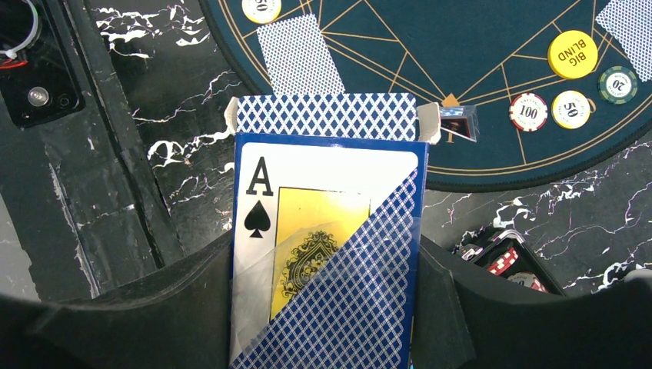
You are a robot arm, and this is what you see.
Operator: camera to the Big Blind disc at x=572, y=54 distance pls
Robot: Around 0.345 m.
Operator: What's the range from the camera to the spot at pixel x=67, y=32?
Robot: Around 0.344 m.
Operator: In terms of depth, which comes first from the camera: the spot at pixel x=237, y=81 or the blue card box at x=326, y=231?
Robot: The blue card box at x=326, y=231.
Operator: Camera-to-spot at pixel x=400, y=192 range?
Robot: Around 0.107 m.
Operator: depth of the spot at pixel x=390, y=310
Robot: Around 0.106 m.
